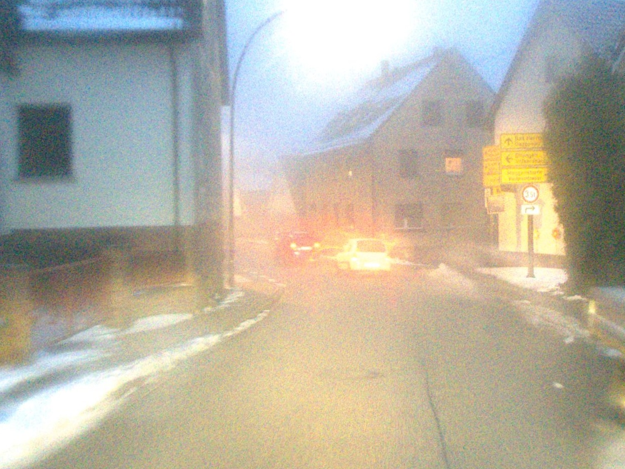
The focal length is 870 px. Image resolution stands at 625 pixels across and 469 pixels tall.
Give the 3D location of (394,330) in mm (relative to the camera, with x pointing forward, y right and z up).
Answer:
(14621, 1377, -1538)

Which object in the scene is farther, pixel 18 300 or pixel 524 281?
pixel 524 281

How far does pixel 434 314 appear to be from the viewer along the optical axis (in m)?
17.5

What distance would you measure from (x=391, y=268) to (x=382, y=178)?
18.0 metres

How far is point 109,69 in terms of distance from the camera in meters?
15.4

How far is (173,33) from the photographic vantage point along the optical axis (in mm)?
14742

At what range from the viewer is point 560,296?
73.6 ft

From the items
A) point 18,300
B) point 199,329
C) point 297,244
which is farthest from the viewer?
point 297,244

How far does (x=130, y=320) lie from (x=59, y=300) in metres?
2.33

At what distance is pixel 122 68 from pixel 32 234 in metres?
3.17

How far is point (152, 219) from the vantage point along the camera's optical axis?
15.5m

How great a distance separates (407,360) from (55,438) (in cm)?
551

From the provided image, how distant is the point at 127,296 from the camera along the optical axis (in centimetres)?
1322

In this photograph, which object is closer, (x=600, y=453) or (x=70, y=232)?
(x=600, y=453)

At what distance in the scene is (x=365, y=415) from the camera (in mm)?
7500

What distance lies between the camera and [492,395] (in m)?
8.62

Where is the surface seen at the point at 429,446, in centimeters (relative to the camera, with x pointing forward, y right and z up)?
(648, 87, -151)

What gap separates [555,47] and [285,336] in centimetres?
2323

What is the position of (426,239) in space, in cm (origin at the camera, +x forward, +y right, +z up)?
(5042, 666, -24)

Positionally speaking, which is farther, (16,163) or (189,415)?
(16,163)

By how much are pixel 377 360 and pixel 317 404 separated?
2.92m

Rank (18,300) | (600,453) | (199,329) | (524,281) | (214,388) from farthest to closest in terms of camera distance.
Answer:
(524,281), (199,329), (18,300), (214,388), (600,453)

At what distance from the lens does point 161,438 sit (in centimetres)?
660
